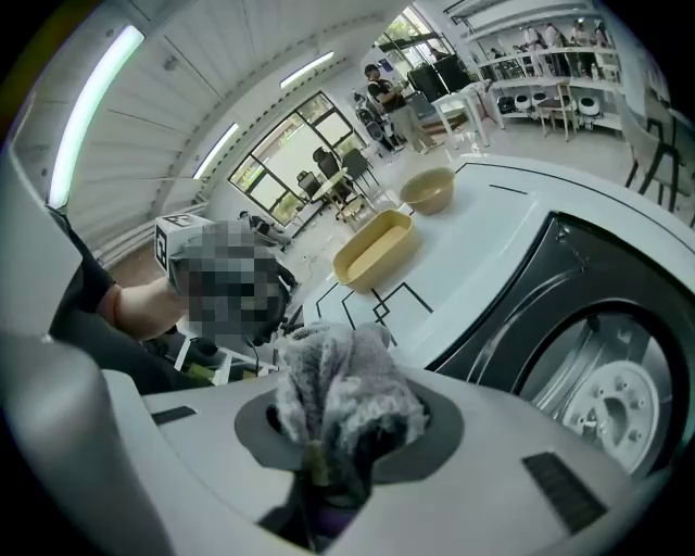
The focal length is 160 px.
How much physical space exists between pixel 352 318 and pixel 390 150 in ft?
16.478

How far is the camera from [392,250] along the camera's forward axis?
0.253 m

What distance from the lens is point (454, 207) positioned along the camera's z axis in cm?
26.5

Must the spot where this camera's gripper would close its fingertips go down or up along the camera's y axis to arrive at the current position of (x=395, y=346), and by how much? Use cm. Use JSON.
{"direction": "down", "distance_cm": 3.7}

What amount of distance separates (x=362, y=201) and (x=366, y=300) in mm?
2230

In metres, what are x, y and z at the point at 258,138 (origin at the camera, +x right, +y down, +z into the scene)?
(-2.377, -3.694, 3.148)

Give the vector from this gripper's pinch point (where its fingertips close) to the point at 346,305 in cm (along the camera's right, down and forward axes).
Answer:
(0.0, -0.3, 21.2)

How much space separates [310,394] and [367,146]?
5.945 m

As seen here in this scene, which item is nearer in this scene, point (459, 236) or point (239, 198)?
point (459, 236)

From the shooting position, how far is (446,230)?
0.828 feet

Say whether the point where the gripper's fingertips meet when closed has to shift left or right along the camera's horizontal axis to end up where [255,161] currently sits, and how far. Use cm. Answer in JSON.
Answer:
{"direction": "left", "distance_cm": 259.8}

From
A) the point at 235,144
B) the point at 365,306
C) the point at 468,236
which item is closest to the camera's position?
the point at 468,236

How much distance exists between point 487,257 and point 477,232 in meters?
0.052

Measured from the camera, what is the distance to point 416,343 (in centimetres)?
19.2

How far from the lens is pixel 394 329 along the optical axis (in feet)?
0.736

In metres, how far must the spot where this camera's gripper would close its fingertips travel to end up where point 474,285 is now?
0.184

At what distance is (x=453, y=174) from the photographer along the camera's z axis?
0.787 feet

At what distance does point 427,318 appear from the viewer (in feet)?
0.659

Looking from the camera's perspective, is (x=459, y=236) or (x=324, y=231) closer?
(x=459, y=236)

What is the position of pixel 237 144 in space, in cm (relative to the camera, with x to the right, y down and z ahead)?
(-285.8, -342.4, 294.8)

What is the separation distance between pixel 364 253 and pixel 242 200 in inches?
200.81

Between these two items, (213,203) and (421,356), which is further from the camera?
(213,203)

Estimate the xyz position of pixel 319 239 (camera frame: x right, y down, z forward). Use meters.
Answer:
(-0.619, -0.827, 3.243)

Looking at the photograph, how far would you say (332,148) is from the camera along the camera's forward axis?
13.374 ft

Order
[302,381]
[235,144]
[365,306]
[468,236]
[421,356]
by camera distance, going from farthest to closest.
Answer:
[235,144], [365,306], [468,236], [421,356], [302,381]

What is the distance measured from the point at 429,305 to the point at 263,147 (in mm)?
5487

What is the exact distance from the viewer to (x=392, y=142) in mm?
3440
